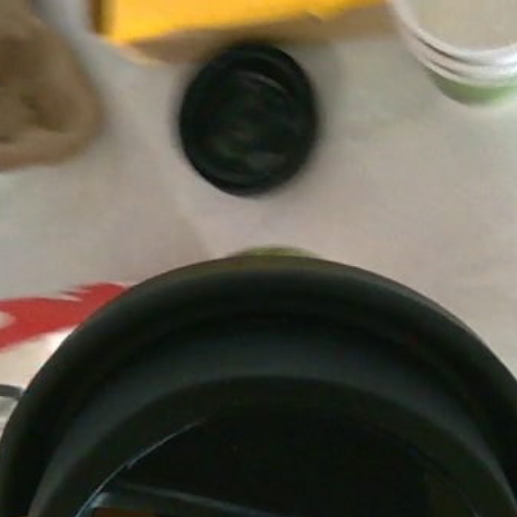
Edge to edge, how wide is the black lid located at (249,109)? A rough figure will do.
87 mm.
distance the black lid located at (249,109) and the brown moulded ridge located at (10,90)
A rough figure will do.
186 mm.
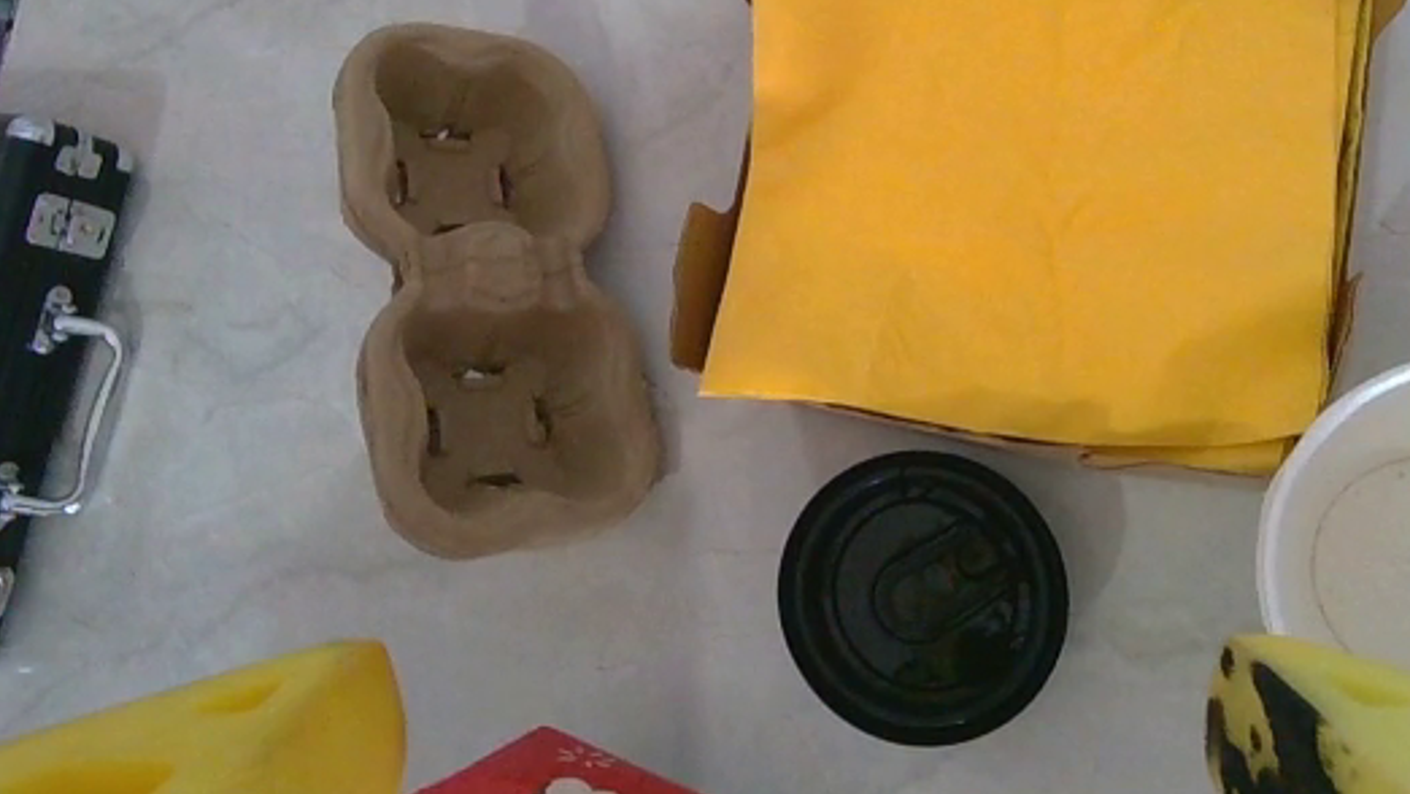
distance the black lid located at (919,573) and the yellow napkin located at (1041,203)
A rough figure will do.
129 mm.
